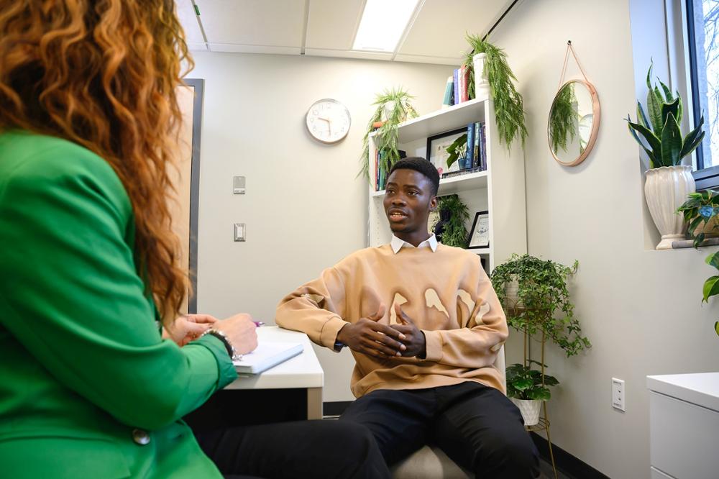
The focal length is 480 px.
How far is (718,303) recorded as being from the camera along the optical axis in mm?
1562

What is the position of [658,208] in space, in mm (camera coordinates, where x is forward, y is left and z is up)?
(1792, -1115, 117)

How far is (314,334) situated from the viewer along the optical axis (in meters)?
1.50

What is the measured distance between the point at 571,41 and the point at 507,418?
6.35 feet

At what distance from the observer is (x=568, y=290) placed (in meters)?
2.39

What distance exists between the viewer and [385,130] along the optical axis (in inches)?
126

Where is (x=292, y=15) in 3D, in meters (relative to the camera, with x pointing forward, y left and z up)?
(2.95, 0.41, 1.38)

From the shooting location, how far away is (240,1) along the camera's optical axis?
2781mm

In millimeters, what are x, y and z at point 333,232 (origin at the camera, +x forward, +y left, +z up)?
(3531, 193, 50)

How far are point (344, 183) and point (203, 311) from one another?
4.46ft

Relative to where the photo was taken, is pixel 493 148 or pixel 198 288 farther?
pixel 198 288

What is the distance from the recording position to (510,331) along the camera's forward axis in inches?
109

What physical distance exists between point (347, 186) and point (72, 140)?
3005 mm

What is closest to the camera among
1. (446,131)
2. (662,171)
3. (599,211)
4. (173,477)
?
(173,477)

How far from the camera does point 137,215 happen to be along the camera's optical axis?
619 mm

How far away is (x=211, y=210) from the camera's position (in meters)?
3.43

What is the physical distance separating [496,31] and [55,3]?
10.1 feet

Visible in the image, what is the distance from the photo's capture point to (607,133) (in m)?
2.12

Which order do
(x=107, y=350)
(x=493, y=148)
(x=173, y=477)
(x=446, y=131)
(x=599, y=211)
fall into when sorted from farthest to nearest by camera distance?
(x=446, y=131) > (x=493, y=148) > (x=599, y=211) > (x=173, y=477) > (x=107, y=350)

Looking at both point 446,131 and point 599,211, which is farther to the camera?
point 446,131

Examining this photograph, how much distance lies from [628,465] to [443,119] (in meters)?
2.05

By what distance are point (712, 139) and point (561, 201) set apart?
2.49 feet

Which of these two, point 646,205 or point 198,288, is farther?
point 198,288
